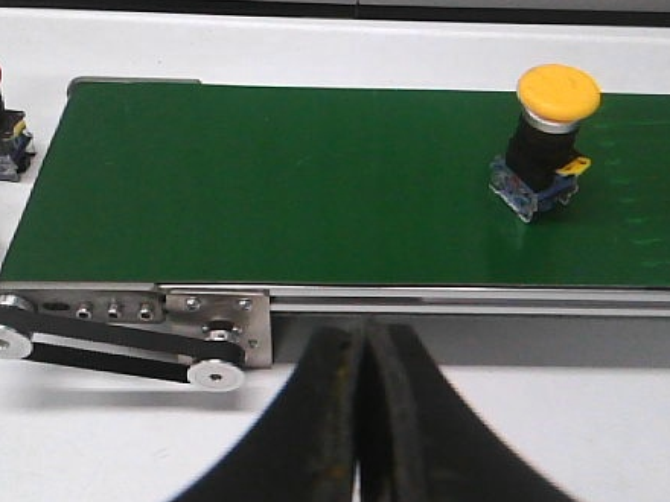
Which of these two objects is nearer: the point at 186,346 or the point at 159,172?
the point at 186,346

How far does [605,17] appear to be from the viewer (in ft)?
2.001

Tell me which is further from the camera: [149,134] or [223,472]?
[149,134]

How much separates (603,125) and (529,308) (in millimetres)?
136

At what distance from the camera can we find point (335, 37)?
596 millimetres

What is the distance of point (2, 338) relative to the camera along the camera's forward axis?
0.343 meters

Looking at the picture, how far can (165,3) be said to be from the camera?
613 millimetres

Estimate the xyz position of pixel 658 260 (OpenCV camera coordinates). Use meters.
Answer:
(0.159, 0.005, 0.365)

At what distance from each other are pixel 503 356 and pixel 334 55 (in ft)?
0.938

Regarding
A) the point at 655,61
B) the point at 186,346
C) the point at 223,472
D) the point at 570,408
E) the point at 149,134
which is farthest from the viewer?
the point at 655,61

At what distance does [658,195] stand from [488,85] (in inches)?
7.93

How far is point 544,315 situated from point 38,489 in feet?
0.832

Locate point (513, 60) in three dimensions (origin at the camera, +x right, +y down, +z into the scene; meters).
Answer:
(0.142, -0.152, 0.582)

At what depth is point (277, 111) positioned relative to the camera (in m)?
0.433

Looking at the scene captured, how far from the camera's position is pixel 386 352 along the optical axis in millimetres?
103

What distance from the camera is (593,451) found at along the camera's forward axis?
1.244 feet

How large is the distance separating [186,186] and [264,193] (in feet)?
0.135

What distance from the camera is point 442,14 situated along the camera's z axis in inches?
24.07

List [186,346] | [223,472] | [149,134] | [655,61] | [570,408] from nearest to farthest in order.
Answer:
1. [223,472]
2. [186,346]
3. [570,408]
4. [149,134]
5. [655,61]

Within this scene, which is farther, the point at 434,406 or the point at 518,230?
the point at 518,230

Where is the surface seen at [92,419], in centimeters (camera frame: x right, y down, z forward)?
(-12.1, 8.3, 38.6)

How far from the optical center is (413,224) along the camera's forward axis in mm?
379

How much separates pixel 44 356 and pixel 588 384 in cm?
27.6
